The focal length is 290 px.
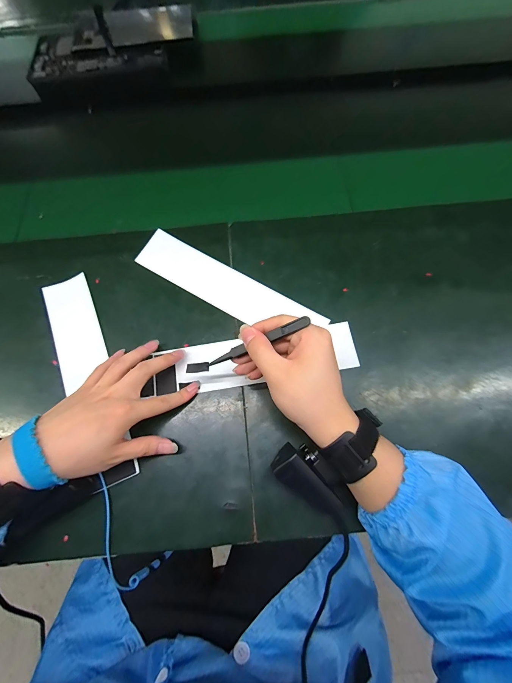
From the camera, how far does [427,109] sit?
0.520 m

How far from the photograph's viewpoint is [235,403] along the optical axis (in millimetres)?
326

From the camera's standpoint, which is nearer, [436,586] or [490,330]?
[436,586]

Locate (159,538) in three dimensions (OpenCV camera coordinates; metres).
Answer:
(-0.096, 0.196, 0.284)

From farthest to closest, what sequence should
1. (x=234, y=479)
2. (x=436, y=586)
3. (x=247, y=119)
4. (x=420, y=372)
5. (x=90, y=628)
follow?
1. (x=247, y=119)
2. (x=90, y=628)
3. (x=420, y=372)
4. (x=234, y=479)
5. (x=436, y=586)

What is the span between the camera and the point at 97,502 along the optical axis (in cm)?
29.6

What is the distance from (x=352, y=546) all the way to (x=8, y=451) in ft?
1.624

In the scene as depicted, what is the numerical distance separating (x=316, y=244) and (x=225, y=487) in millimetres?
317

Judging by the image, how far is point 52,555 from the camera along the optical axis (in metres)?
0.281

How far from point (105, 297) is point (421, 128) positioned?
617 millimetres

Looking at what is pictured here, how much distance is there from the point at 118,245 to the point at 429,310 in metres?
0.422

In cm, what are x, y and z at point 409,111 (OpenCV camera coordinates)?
(28.1, -42.2, 52.4)

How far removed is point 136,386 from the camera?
0.296 metres

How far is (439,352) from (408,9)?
0.821 meters

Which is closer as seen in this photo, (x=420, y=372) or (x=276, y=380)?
(x=276, y=380)

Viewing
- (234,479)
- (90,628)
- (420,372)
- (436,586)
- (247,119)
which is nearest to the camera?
(436,586)

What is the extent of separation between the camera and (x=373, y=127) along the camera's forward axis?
0.530 metres

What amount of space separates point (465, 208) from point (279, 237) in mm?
263

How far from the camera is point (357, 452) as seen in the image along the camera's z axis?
9.24 inches

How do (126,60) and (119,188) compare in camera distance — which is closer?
(119,188)

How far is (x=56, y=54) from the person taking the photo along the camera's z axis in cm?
56.2

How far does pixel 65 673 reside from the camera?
33.4 centimetres

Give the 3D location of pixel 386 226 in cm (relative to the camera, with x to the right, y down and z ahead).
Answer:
(18.0, -15.8, 39.3)
